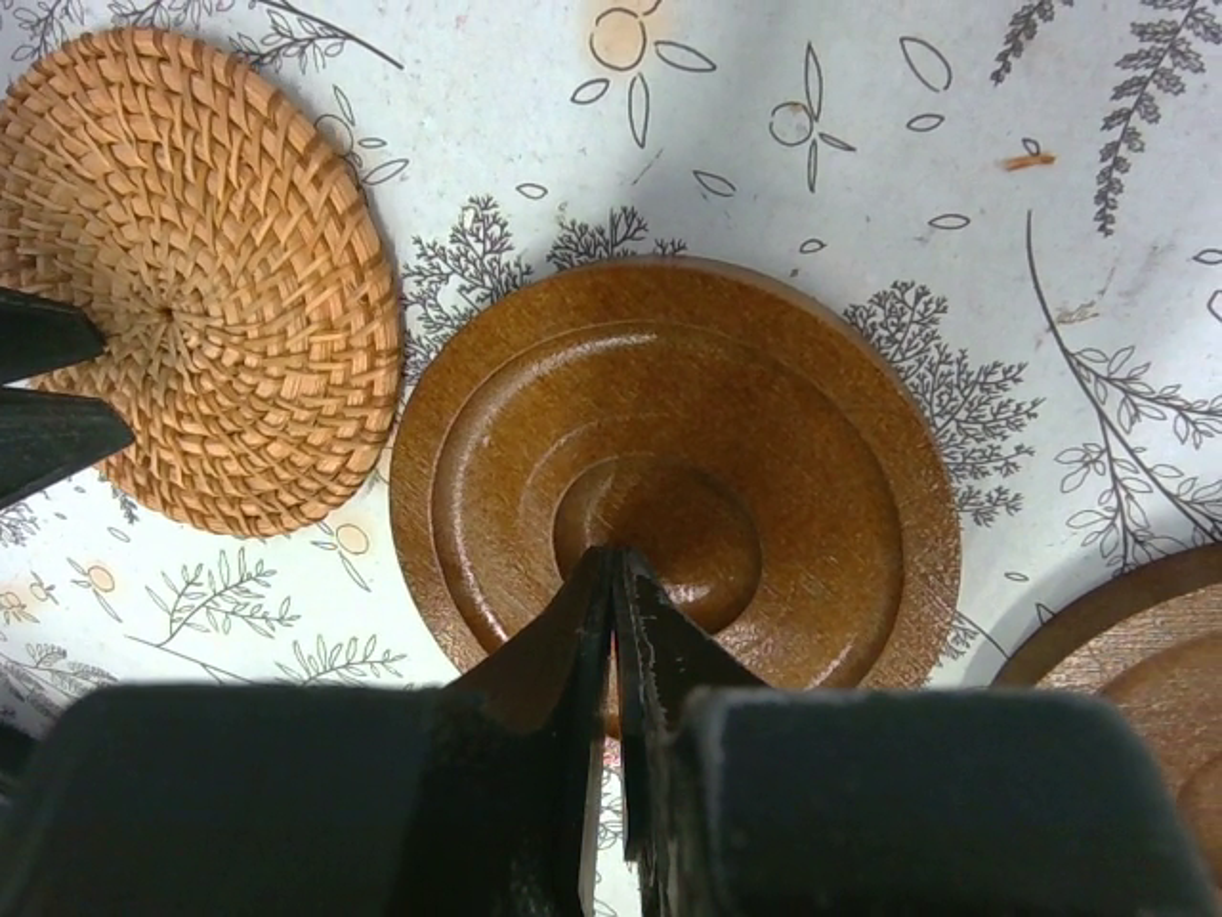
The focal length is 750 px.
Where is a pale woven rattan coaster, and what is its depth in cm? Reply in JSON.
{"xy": [176, 201], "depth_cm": 14.9}
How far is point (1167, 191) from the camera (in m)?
0.108
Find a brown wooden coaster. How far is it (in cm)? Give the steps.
Pixel: (676, 409)
Edges: (395, 451), (947, 486)
Span in pixels = sqrt((947 - 395)^2 + (486 - 451)^2) = 553 px
Physical span ≈ 10.1 cm
Distance = focal length * physical span / span in pixels = 750 * 10.1 / 553 = 13.7 cm
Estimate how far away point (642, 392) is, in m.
0.132
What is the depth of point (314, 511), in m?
0.169
